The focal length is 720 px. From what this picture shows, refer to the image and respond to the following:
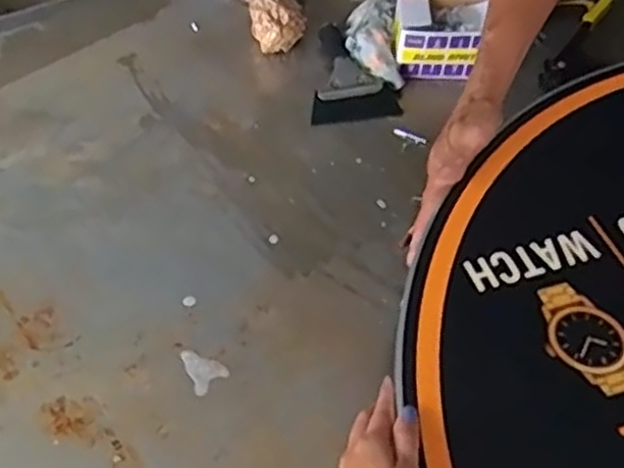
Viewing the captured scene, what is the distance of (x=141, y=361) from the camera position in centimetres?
75.8

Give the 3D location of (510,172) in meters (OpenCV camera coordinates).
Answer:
(0.191, -0.059, 0.715)

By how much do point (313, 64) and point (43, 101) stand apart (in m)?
0.390

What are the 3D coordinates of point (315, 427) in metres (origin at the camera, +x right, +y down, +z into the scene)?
(0.003, 0.189, 0.709)

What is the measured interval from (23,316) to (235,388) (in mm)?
251

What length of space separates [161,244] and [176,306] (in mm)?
89

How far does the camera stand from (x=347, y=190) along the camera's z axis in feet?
2.976

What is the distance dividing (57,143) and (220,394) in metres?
0.426

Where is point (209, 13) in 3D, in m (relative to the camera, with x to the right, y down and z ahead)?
(-0.161, -0.344, 1.126)

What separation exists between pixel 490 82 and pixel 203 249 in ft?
1.199

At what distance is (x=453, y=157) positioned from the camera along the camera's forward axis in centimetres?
69.4

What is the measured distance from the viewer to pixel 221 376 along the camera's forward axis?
0.752m

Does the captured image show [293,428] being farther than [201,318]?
No

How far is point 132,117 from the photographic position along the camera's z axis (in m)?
0.971

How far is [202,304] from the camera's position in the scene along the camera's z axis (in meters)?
0.804

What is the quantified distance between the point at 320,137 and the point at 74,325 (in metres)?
0.404

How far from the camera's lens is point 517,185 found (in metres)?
0.704

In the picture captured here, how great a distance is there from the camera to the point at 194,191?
90.1cm

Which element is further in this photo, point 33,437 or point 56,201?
point 56,201

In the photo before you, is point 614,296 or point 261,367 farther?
point 261,367

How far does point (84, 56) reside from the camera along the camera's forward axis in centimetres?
106.4

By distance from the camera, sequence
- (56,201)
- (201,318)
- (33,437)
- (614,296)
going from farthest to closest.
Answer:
1. (56,201)
2. (201,318)
3. (33,437)
4. (614,296)

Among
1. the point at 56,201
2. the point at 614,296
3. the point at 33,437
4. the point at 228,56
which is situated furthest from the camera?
the point at 228,56
